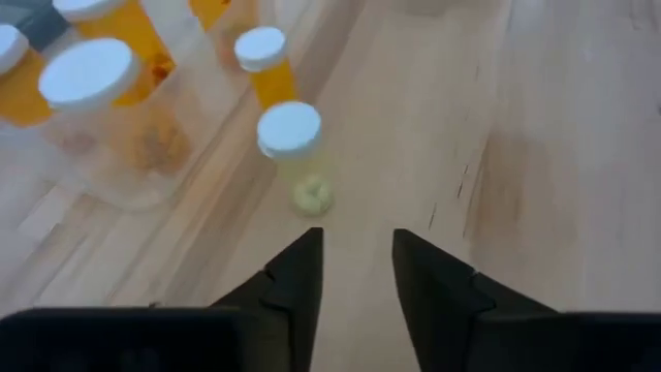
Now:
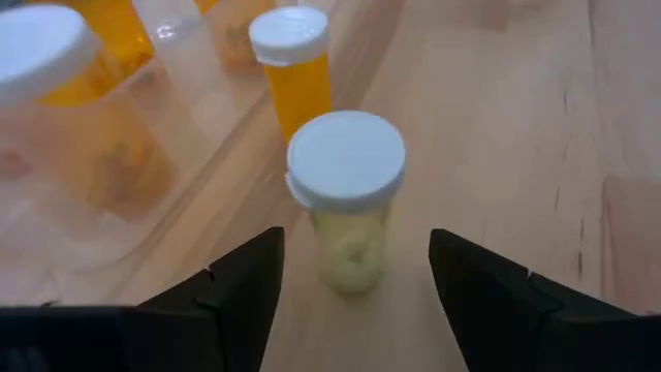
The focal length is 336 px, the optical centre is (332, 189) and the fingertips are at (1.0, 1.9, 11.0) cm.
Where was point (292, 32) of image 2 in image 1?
[263, 48]
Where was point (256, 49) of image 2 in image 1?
[240, 60]
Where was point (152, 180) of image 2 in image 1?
[177, 149]
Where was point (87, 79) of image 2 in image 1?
[135, 88]
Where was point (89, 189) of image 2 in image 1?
[136, 159]
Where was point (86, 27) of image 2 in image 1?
[133, 55]
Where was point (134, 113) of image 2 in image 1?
[164, 107]
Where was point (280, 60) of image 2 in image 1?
[255, 68]
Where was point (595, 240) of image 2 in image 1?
[472, 178]
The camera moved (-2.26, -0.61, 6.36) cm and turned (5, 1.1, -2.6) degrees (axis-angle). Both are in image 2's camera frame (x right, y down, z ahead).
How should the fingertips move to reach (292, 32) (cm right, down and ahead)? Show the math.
Same point in image 1: (263, 48)
Lens distortion: small
Without the rotation = (263, 48) rotated by (-5, -1.1, 2.6) degrees = (264, 78)
Disparity in y = 78 - 32 = 46 px
Pixels from centre = 78 - 189 = -111 px
Depth = (focal length * move down - pixels from centre * move ahead) / disparity = (336 * (-0.61) - (-111) * 6.36) / 46 = (-204.96 - (-705.96)) / 46 = 501 / 46 = 10.9 cm
Right of the camera = (x - centre x) * depth / focal length = (292 - 332) * 10.9 / 336 = -1.3 cm
Down from the camera = (y - centre y) * depth / focal length = (32 - 189) * 10.9 / 336 = -5.1 cm
From the fingertips = (right, down, depth) - fingertips = (-1.3, -5.1, 10.9) - (1.0, 1.9, 11.0) = (-2.3, -7.0, -0.1) cm
Would the fingertips close on that exact spot? no
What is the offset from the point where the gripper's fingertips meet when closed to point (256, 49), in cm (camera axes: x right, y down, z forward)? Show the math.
Same point in image 1: (240, 60)
Lens distortion: small
Without the rotation = (240, 60) rotated by (-5, -1.1, 2.6) degrees = (241, 88)
Disparity in y = 88 - 49 = 39 px
Pixels from centre = 88 - 189 = -101 px
Depth = (focal length * move down - pixels from centre * move ahead) / disparity = (336 * (-0.61) - (-101) * 6.36) / 39 = (-204.96 - (-642.36)) / 39 = 437.4 / 39 = 11.2 cm
Right of the camera = (x - centre x) * depth / focal length = (256 - 332) * 11.2 / 336 = -2.5 cm
Down from the camera = (y - centre y) * depth / focal length = (49 - 189) * 11.2 / 336 = -4.7 cm
From the fingertips = (right, down, depth) - fingertips = (-2.5, -4.7, 11.2) - (1.0, 1.9, 11.0) = (-3.5, -6.6, 0.2) cm
Would the fingertips close on that exact spot? no
